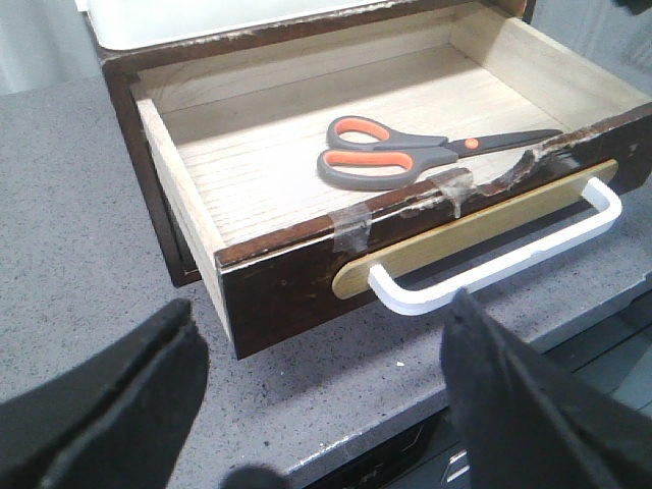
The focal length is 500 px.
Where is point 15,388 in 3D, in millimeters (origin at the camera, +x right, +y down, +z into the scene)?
(-228, 123, 370)

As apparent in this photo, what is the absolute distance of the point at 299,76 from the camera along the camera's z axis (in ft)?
1.403

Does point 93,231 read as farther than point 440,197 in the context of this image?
Yes

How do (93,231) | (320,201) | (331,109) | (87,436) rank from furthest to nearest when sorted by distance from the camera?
(93,231) → (331,109) → (320,201) → (87,436)

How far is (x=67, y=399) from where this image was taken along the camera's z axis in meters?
0.071

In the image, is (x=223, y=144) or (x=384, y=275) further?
(x=223, y=144)

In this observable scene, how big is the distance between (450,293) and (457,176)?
0.196 feet

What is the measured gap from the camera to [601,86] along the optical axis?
0.371 m

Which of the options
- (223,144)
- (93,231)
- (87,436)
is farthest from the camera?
(93,231)

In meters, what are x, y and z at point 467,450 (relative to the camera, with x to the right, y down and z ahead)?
(0.028, 0.046, 0.100)

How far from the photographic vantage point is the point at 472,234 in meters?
0.281

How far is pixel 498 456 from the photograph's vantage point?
3.44 inches

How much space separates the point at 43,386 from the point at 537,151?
0.869 ft

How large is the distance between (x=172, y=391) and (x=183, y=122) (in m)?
0.322

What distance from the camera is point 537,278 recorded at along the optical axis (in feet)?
1.432

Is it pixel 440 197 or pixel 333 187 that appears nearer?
pixel 440 197

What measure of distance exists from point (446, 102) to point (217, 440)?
314mm

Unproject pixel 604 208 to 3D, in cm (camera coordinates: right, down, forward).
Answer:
(16.7, -0.8, 30.3)

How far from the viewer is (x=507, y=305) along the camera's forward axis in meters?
0.416

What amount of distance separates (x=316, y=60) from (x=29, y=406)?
15.51 inches

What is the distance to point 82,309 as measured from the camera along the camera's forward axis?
42.1cm

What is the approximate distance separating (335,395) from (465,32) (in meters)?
0.342

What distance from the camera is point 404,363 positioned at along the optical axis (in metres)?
0.380
